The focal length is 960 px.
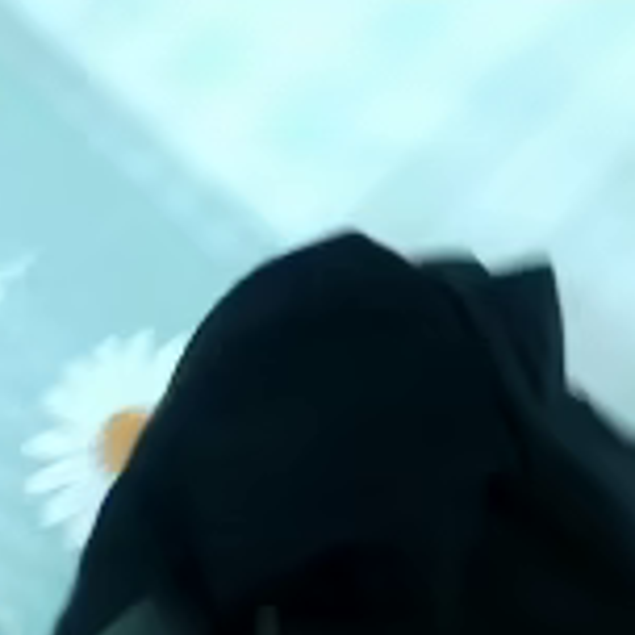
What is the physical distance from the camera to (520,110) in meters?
0.486

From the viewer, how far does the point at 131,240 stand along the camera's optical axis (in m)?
0.526

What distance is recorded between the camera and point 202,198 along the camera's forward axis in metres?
0.522

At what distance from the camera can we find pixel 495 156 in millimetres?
480

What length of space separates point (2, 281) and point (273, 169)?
0.171 meters

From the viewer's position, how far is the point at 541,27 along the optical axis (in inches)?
19.68

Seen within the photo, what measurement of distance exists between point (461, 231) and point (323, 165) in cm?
8.4

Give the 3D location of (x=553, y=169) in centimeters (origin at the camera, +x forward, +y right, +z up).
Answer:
(46.8, 11.0, 6.9)

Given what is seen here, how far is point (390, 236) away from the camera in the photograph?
1.578 feet

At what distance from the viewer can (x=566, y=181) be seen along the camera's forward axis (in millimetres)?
464

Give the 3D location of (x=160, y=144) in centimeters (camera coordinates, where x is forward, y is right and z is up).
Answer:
(54.4, -8.9, 9.8)

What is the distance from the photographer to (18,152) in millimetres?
573

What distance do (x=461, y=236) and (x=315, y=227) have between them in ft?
0.244

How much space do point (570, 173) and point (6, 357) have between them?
0.310 metres

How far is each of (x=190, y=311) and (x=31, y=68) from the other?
21.1 cm

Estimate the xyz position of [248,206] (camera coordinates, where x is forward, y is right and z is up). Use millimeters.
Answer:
(512, -37, 59)

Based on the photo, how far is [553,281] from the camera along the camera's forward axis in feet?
1.456

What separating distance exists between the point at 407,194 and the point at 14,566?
27.8cm
